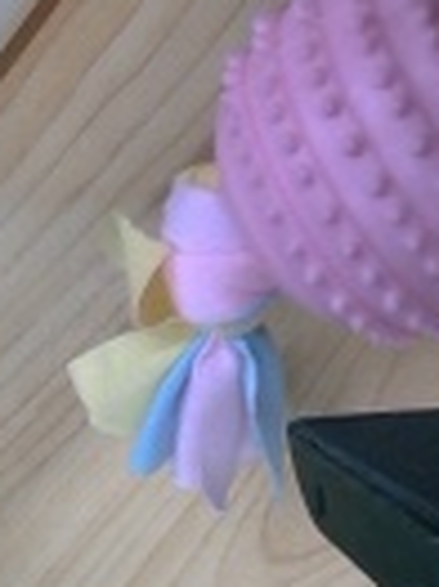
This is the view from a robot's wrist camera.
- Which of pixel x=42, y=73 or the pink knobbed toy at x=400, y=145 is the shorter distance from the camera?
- The pink knobbed toy at x=400, y=145
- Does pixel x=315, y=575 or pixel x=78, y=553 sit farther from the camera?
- Pixel x=78, y=553
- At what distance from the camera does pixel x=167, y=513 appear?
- Approximately 8 inches
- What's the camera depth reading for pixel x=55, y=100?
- Approximately 8 inches
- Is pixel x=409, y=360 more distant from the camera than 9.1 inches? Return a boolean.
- False
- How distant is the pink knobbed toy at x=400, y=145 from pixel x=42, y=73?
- Approximately 5 inches
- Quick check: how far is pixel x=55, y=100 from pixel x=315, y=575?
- Approximately 4 inches
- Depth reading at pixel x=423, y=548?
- Approximately 3 inches
